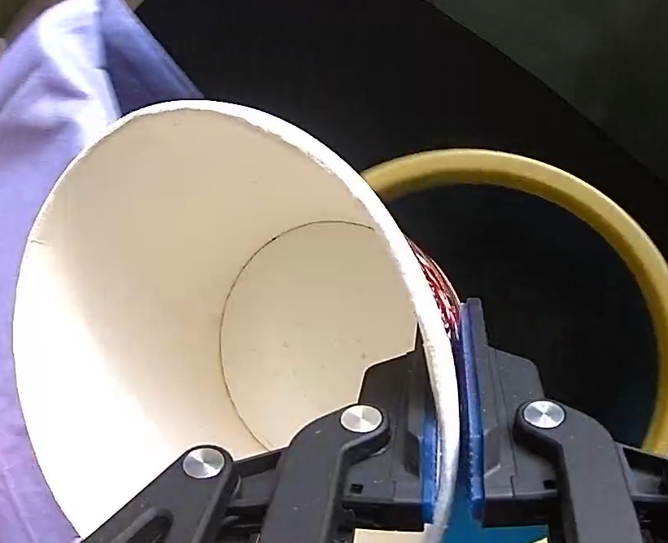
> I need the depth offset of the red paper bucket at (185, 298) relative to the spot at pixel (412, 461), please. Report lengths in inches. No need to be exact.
That's about 4 inches.
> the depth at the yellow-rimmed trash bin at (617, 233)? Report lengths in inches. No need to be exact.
The camera is 8 inches from the yellow-rimmed trash bin at (617, 233).
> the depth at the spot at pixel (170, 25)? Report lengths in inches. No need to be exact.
45 inches from the camera.
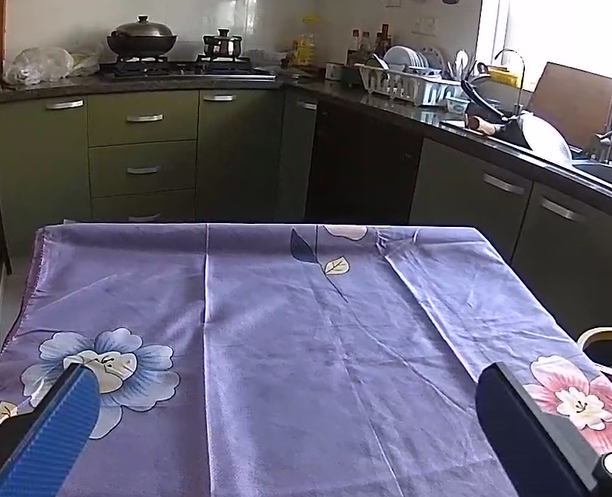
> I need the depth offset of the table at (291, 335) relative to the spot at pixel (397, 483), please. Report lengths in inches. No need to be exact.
That's about 6 inches.
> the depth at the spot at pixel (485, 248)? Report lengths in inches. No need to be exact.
The camera is 26 inches from the spot at pixel (485, 248).
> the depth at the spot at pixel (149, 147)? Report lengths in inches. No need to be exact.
70 inches from the camera.
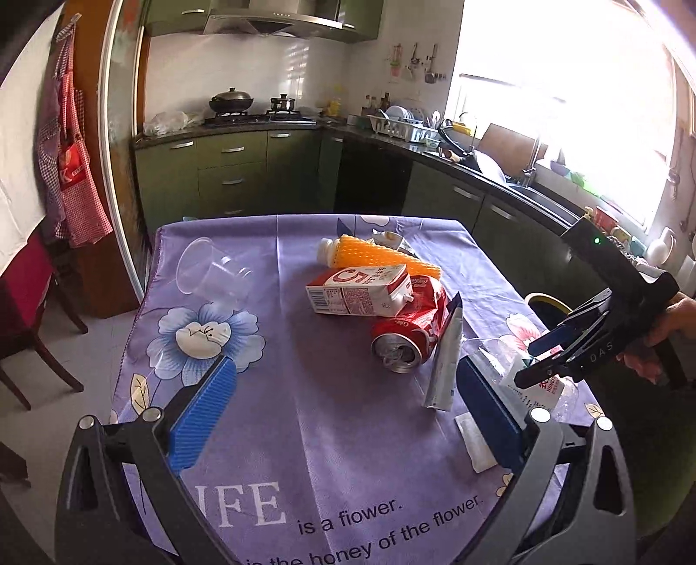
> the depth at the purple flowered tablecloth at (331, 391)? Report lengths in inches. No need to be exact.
The camera is 10 inches from the purple flowered tablecloth at (331, 391).
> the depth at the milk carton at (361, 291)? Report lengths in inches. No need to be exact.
11 inches from the camera.
